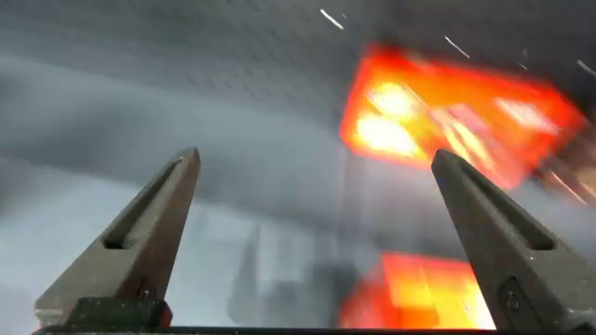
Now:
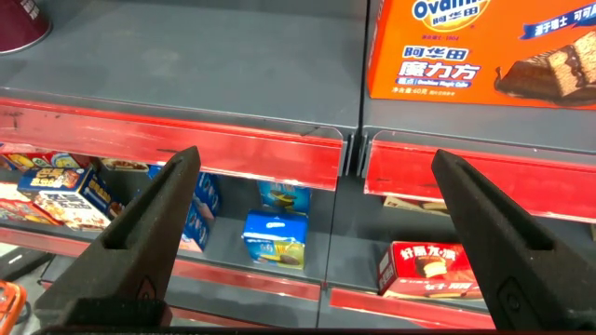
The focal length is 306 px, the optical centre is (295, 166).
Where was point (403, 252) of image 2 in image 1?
out of view
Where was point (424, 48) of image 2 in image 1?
out of view
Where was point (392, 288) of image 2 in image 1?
out of view
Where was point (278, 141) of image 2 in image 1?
out of view
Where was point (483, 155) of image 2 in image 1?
out of view
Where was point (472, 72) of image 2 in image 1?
out of view
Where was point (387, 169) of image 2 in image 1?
out of view
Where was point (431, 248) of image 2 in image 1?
out of view
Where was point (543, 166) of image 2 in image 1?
out of view
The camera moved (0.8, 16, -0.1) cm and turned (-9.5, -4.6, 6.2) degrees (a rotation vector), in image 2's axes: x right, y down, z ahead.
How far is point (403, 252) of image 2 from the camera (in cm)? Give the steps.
Match in image 1: out of view, so can't triangulate
Depth by eye ≈ 49.1 cm
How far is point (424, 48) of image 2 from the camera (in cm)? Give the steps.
Match in image 1: out of view, so can't triangulate
Depth by eye ≈ 19.3 cm
